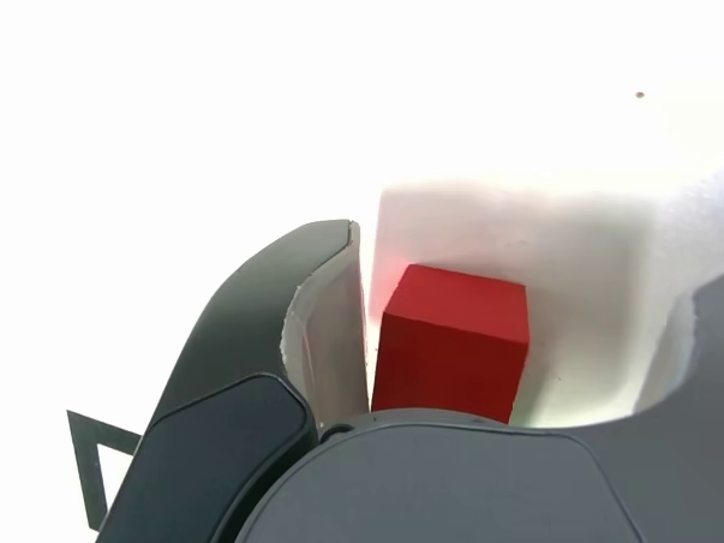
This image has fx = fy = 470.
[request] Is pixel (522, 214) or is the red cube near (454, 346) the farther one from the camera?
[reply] Pixel (522, 214) is deeper.
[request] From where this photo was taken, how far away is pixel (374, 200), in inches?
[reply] Its depth is about 6.4 inches.
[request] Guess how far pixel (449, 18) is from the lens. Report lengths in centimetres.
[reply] It's 13.7 centimetres away.
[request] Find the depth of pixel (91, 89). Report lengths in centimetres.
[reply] Approximately 18.1 centimetres.
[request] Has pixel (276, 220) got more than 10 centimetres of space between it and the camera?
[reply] Yes.
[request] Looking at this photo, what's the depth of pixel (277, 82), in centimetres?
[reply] Roughly 15.8 centimetres.
